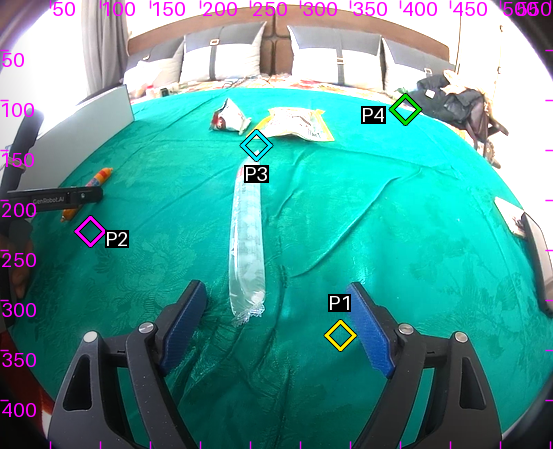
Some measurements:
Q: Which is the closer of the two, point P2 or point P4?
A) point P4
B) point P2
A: B)
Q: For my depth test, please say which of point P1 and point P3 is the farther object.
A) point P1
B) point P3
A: B)
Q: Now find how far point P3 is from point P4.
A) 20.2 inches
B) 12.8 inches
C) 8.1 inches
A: A)
